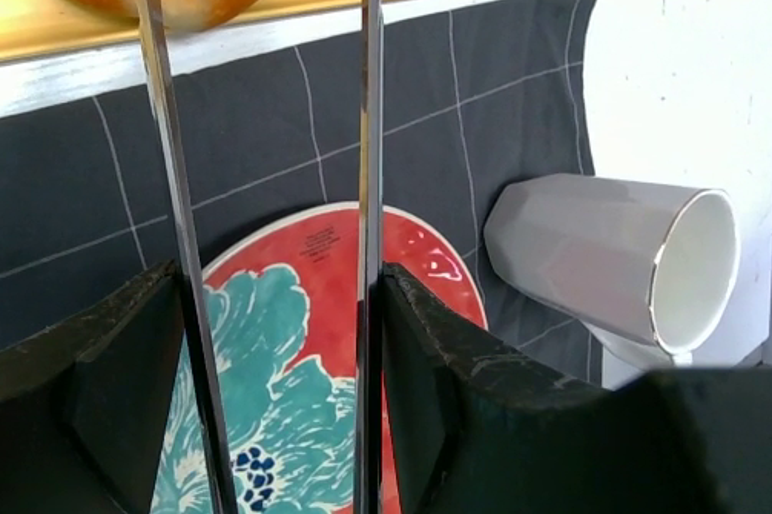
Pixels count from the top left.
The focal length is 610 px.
<question>Stitching this image onto the right end of a panorama, would the white mug sit nearer the stitch line than the far edge?</question>
<answer>no</answer>
<question>For someone facing the lens head-on, which arm, right or left, could reach the white mug without crossing their body?</question>
<answer>left</answer>
